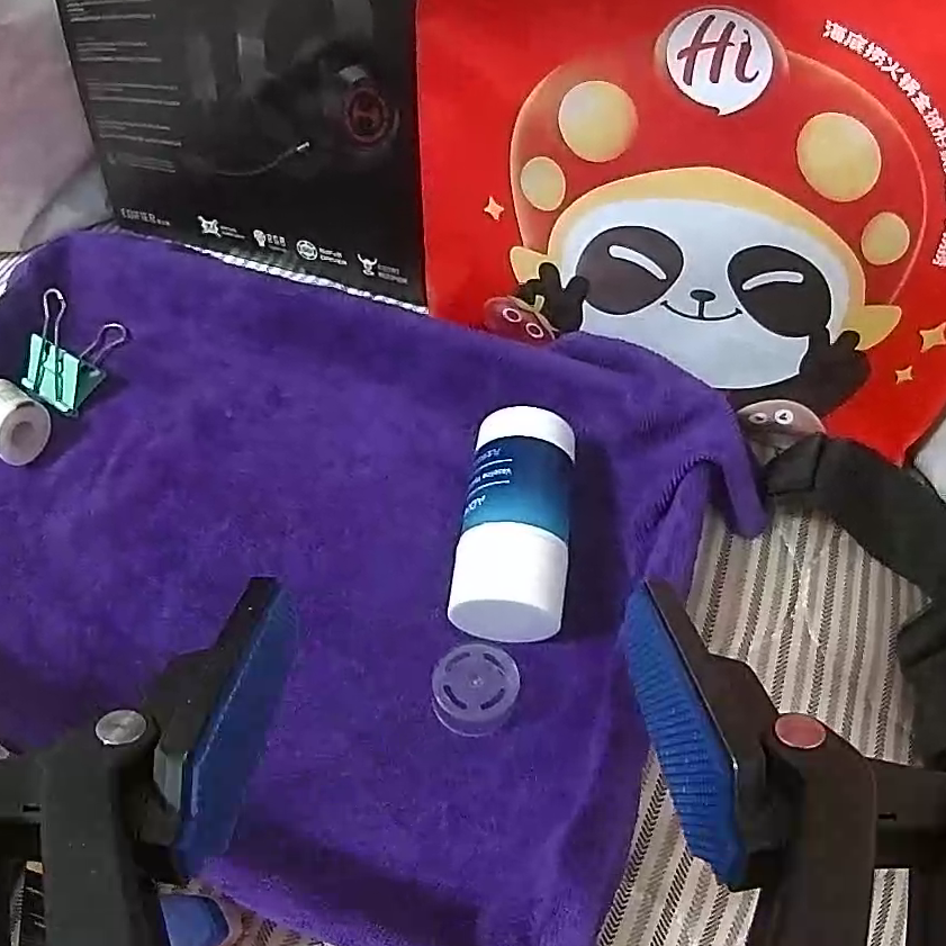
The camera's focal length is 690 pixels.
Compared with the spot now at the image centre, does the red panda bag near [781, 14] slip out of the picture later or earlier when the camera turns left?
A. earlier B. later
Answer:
A
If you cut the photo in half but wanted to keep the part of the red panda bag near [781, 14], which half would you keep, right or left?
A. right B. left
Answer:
A
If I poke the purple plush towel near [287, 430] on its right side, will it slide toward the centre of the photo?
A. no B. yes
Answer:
A
